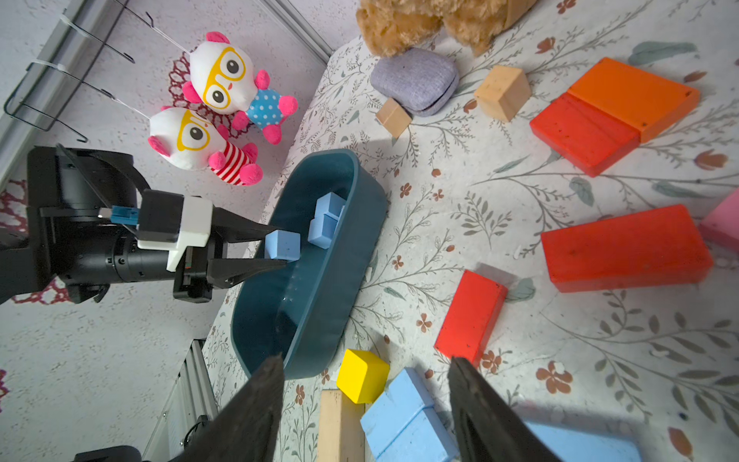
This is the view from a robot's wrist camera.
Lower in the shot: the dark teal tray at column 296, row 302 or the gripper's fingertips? the gripper's fingertips
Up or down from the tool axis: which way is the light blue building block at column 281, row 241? down
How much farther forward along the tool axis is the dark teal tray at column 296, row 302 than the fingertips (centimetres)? 21.9 centimetres
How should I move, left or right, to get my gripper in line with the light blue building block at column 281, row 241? left
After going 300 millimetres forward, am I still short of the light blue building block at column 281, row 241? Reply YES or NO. NO
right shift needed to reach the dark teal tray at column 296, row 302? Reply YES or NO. NO
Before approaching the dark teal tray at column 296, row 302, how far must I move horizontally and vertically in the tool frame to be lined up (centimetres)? 10.2 centimetres to the left, 16.5 centimetres down
